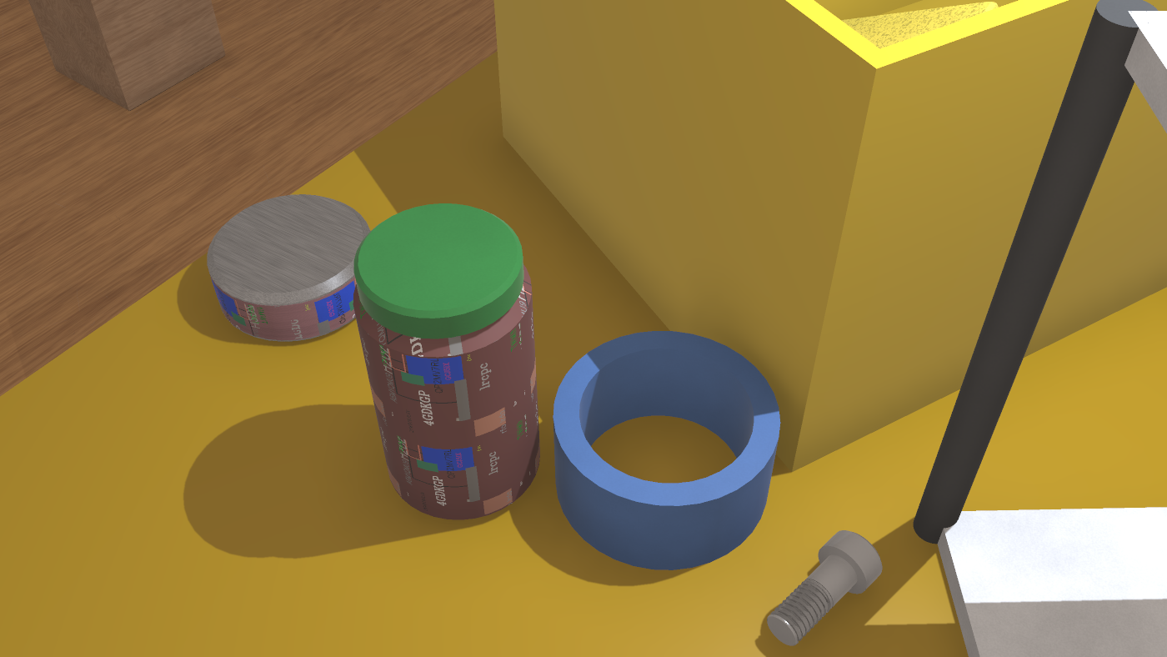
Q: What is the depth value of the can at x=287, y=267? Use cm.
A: 58 cm, roughly.
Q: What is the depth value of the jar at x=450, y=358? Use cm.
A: Somewhere near 43 cm.
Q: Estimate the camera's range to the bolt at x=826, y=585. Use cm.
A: Approximately 47 cm.
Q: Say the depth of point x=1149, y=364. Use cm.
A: About 58 cm.
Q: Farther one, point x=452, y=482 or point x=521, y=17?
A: Looks like point x=521, y=17.
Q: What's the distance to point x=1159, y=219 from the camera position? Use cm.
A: Around 56 cm.
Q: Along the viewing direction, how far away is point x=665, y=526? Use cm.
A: It's about 48 cm away.
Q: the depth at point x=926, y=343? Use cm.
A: I'd estimate 52 cm.
